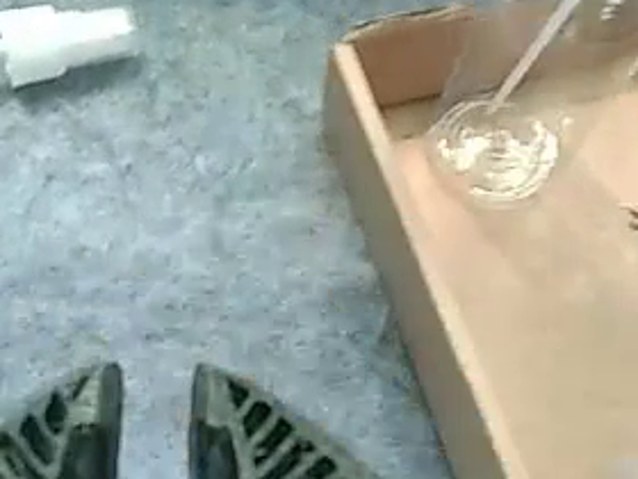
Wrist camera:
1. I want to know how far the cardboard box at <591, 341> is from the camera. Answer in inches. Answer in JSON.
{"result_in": 11.9}
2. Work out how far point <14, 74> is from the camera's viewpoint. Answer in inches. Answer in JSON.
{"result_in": 11.9}
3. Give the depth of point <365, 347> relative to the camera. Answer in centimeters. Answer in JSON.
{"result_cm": 29.3}
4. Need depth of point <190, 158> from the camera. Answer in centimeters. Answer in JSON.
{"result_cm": 31.2}
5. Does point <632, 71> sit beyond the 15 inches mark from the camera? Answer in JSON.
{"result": false}
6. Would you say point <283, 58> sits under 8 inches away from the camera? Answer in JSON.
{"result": false}
